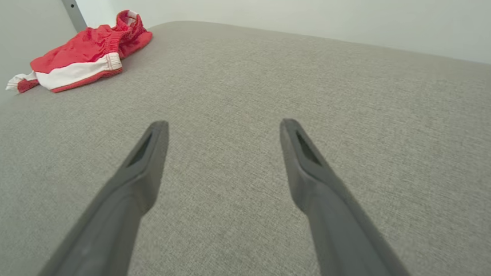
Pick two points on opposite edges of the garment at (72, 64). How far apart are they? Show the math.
Actual span ≈ 24.4 cm
Edges: (16, 91), (146, 30)
Apparent span = √((146 - 16)² + (91 - 30)²) = 144 px
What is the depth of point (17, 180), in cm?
29.9
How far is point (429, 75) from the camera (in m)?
0.295
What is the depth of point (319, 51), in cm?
38.0
